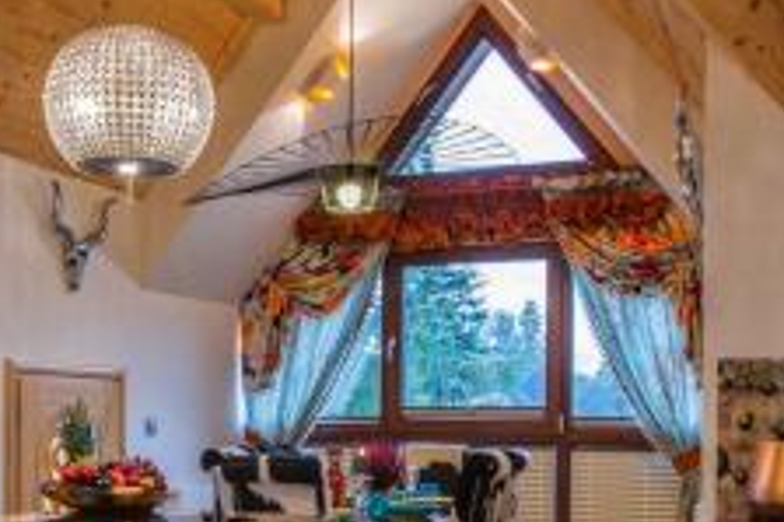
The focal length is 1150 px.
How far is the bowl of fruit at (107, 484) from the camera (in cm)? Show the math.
Edges: (43, 494), (169, 485)
Real size ≈ 35.0 cm
Size in pixels = √((169 - 43)² + (494 - 485)²) = 126 px
Depth = focal length × real size / size in pixels = 1150 × 35.0 / 126 = 319.4 cm
